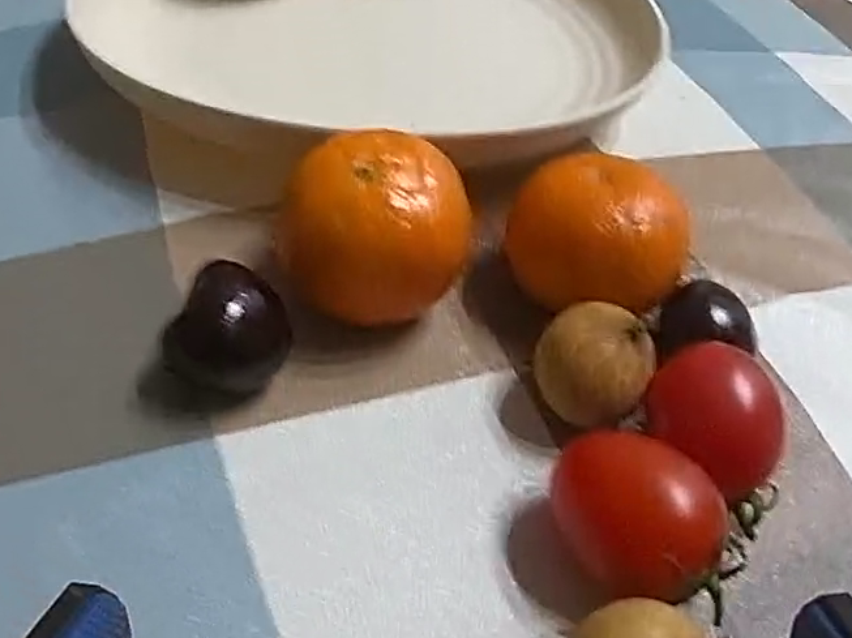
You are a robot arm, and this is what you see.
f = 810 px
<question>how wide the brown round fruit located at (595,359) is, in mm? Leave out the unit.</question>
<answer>23</answer>
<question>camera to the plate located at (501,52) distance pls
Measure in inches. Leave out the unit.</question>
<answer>10.4</answer>
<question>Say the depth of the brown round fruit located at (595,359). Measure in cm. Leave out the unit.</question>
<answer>15.5</answer>
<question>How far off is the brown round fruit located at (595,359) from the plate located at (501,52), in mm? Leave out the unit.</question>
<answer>152</answer>
